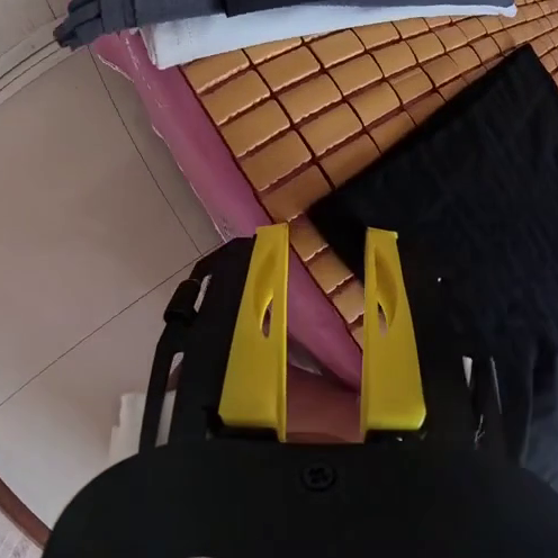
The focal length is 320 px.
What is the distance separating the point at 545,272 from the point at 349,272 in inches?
7.48

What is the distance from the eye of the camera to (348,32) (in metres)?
0.171

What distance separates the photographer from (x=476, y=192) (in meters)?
0.194

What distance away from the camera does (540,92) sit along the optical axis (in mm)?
206

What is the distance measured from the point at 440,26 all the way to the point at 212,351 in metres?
0.299

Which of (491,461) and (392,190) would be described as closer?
(491,461)

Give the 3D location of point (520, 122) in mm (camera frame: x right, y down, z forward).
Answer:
(212, -135, 202)

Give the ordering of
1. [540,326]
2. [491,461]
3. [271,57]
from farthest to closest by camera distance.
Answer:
[540,326] → [271,57] → [491,461]

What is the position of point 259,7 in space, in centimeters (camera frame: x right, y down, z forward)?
(-1.6, -13.8, 12.5)

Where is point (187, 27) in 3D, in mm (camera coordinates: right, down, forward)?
(-57, -133, 135)

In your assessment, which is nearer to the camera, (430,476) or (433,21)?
(430,476)

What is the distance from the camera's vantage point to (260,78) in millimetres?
165

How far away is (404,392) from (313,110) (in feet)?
0.539

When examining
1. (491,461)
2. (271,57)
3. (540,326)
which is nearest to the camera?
(491,461)

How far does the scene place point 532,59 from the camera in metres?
0.203

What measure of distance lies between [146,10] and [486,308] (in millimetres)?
287

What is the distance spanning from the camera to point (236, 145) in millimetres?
167

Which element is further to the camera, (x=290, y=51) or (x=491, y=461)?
(x=290, y=51)

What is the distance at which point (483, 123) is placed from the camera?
19.3 centimetres

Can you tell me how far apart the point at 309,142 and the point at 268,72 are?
0.170ft

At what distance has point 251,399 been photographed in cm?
7.0

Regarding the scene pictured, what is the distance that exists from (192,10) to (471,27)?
0.256m

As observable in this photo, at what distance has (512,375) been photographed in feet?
0.681
